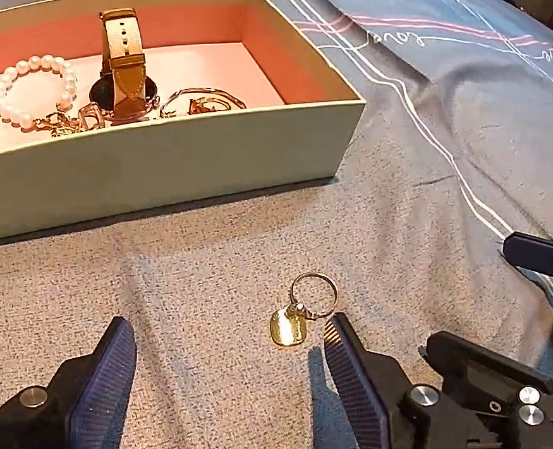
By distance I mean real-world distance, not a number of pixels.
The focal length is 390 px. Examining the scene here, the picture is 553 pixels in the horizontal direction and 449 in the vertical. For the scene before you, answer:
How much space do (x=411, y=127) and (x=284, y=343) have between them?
16.4 cm

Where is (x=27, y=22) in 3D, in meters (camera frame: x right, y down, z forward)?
(-0.154, -0.130, 0.184)

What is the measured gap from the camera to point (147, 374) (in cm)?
11.8

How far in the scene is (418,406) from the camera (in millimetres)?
73

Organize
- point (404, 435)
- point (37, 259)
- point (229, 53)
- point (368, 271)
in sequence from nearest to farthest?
point (404, 435), point (37, 259), point (368, 271), point (229, 53)

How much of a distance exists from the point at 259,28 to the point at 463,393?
0.774 feet

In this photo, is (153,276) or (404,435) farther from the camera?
(153,276)

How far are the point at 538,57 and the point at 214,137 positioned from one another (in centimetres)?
53.0

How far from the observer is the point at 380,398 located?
0.08 metres

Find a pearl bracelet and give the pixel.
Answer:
[30, 98]

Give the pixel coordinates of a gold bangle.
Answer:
(204, 101)

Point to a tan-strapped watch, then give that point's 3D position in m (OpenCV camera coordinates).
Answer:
(121, 73), at (-0.071, -0.071, 0.162)

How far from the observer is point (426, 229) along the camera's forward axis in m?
0.18

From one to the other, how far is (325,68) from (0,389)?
19.7cm

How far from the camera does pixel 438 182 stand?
0.660 feet

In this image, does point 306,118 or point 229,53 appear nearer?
point 306,118

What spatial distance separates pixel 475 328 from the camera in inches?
5.82

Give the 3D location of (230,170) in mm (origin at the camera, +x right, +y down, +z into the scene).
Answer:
(-19, -23, 164)

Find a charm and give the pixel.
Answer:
(291, 326)

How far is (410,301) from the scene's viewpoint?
0.15m

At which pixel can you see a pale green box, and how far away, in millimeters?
(131, 168), 140 millimeters

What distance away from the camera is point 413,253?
16.9cm
